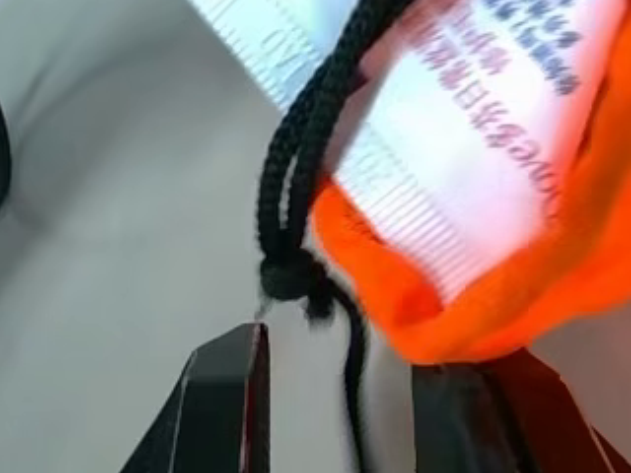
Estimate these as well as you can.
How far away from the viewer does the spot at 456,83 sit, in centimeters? 9.2
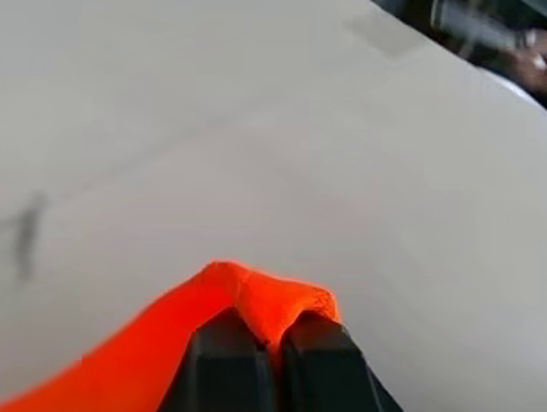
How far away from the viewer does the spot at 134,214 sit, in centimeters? 32.3
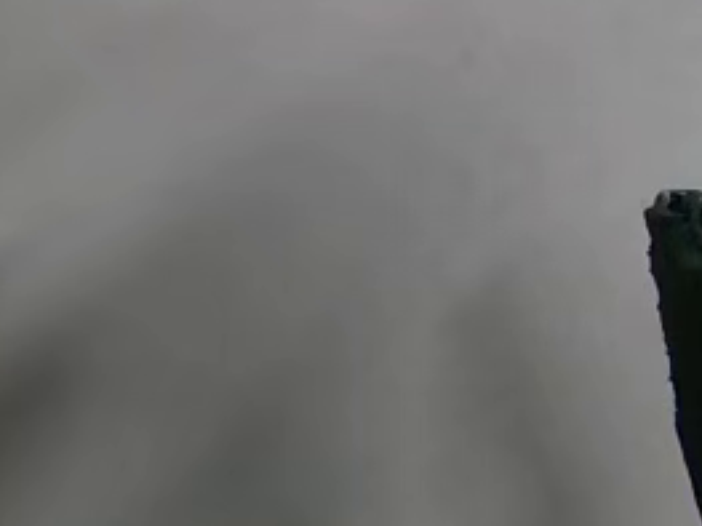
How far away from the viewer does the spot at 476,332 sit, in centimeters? 15.4
